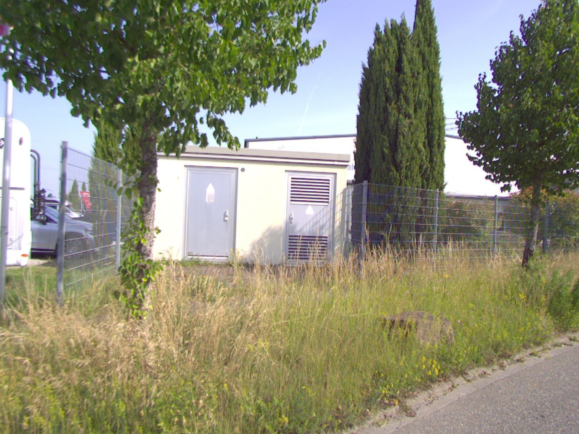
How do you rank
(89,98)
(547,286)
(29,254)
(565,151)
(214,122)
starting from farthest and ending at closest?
1. (29,254)
2. (565,151)
3. (547,286)
4. (214,122)
5. (89,98)

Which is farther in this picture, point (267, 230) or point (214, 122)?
point (267, 230)

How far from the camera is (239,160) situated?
1019 centimetres

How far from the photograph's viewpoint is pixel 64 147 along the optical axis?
17.5 feet

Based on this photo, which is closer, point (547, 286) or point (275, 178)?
point (547, 286)

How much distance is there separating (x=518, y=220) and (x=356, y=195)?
27.6ft

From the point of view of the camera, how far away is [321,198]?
1049cm

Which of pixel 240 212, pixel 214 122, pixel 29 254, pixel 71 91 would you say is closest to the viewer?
pixel 71 91

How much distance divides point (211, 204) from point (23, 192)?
4.20m

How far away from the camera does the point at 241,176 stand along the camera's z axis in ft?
33.5

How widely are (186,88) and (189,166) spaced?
7.88m

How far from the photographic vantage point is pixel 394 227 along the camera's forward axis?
10.7 m

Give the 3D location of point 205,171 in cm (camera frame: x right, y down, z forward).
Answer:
(-202, -105, 1010)

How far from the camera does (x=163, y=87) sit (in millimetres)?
2410

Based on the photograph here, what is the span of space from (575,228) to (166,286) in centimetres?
1382

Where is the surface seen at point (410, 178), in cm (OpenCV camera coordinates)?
(299, -92, 1060)

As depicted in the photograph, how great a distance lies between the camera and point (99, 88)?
2783mm

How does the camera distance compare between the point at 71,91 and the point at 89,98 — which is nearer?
the point at 89,98

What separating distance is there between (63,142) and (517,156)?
703 cm

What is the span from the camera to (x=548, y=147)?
7.02 meters

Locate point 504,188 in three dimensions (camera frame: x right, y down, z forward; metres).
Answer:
(4.42, -0.57, 8.87)

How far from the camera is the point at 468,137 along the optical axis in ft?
28.3

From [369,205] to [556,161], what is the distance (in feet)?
15.0
